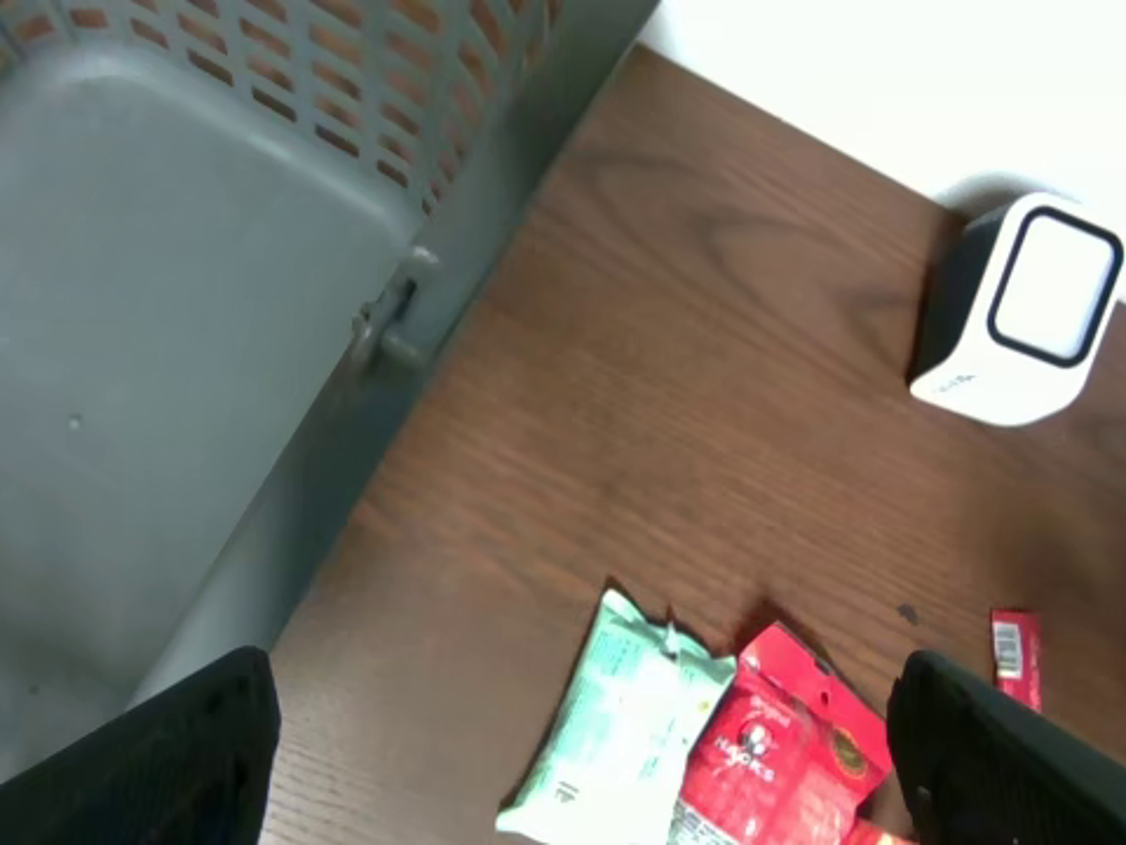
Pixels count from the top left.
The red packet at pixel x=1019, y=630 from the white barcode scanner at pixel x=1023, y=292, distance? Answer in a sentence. Going straight from the red packet at pixel x=1019, y=630 to the white barcode scanner at pixel x=1023, y=292 covers 21.3 cm.
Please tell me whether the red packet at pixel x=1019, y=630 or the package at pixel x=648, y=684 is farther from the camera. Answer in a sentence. In terms of distance to the camera, between the red packet at pixel x=1019, y=630 and the package at pixel x=648, y=684 the larger belongs to the red packet.
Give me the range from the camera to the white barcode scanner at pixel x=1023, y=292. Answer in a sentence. The white barcode scanner at pixel x=1023, y=292 sits 44.4 cm from the camera.
